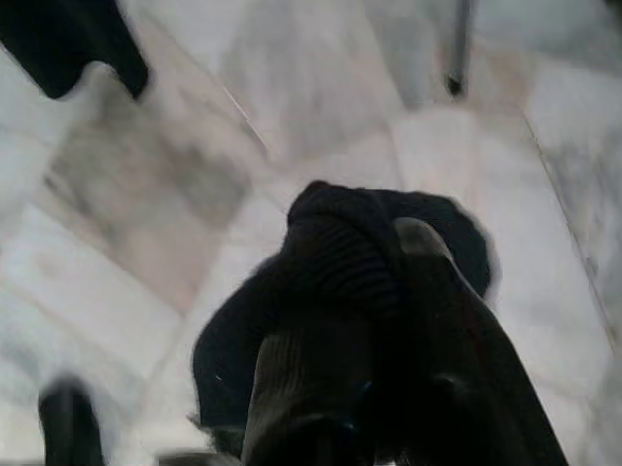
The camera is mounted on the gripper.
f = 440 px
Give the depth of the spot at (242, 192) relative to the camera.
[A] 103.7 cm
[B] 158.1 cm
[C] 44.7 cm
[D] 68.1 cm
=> [D] 68.1 cm
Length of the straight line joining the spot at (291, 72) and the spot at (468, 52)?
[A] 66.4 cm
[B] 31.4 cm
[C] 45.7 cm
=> [B] 31.4 cm
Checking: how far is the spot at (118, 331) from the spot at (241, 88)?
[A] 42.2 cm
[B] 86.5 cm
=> [A] 42.2 cm
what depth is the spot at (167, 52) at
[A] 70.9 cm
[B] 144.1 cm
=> [A] 70.9 cm
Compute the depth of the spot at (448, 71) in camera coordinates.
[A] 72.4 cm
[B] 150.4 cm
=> [A] 72.4 cm
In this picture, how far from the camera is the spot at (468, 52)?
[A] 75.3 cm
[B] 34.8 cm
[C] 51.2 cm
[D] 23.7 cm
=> [A] 75.3 cm
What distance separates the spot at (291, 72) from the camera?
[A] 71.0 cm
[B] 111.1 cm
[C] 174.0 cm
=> [A] 71.0 cm
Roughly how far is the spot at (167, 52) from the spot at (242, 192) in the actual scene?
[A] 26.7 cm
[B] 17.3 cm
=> [A] 26.7 cm
